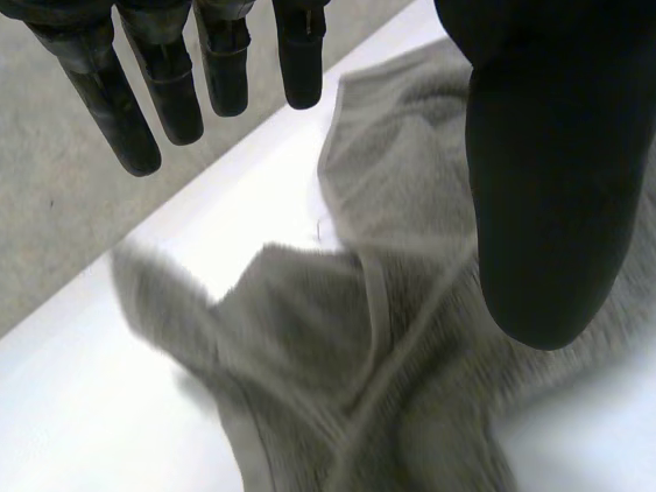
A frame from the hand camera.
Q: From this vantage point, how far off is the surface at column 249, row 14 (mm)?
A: 724 millimeters
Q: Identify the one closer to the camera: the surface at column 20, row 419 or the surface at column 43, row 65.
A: the surface at column 20, row 419
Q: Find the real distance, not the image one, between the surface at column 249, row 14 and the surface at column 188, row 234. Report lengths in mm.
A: 401 millimeters
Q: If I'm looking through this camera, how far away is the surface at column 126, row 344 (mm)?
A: 397 millimeters
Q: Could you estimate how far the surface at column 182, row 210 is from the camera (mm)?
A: 629 millimeters
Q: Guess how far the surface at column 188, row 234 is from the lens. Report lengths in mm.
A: 535 millimeters
